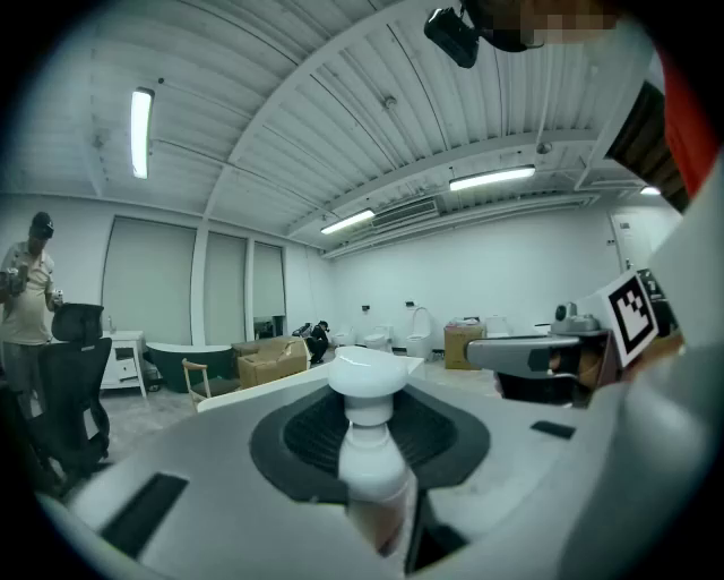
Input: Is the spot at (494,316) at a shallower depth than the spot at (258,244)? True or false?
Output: true
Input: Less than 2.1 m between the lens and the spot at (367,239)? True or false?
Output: false
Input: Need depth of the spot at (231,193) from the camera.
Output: ~2.09 m
